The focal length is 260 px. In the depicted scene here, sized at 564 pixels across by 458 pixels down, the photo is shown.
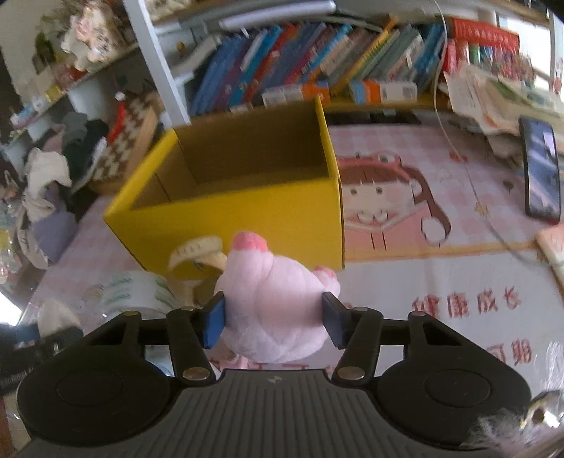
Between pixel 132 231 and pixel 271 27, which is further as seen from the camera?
pixel 271 27

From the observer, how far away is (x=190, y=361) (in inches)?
2.41

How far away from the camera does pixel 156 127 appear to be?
612 mm

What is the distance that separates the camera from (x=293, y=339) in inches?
5.01

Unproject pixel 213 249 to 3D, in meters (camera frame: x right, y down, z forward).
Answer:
(-0.051, 0.013, 0.223)

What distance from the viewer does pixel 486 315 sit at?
7.48 inches

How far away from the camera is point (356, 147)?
0.438m

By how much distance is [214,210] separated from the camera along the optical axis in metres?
0.220

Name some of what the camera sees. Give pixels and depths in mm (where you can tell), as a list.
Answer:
- tape roll (130, 292): 212 mm
- phone (541, 172)
- pink plush toy (278, 303): 127 mm

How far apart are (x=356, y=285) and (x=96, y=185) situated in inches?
23.79

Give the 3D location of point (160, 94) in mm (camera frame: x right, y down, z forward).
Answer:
(-262, -328, 513)

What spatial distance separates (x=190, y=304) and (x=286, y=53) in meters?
0.543

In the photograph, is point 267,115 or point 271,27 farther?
point 271,27

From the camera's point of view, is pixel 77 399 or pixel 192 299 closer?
pixel 77 399

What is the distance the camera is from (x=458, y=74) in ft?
1.303

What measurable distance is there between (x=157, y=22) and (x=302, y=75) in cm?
36.1

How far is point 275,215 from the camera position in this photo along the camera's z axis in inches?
8.70

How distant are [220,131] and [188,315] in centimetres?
35.2
